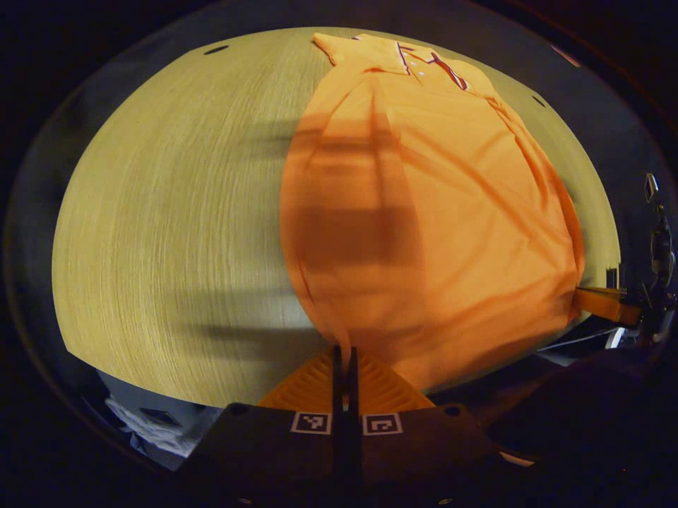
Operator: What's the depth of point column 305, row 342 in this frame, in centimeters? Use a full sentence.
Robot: The distance between the lens and point column 305, row 342 is 14.0 centimeters.
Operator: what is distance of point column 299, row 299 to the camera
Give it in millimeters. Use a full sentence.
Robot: Point column 299, row 299 is at a depth of 143 millimeters.
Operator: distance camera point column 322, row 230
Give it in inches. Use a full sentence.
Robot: The range from the camera to point column 322, row 230 is 5.9 inches.
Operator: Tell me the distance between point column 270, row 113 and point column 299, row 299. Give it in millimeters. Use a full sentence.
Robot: The actual distance between point column 270, row 113 and point column 299, row 299 is close to 182 millimeters.
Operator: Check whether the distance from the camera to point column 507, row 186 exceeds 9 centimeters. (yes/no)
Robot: Yes
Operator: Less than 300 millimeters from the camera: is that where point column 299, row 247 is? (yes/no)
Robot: Yes
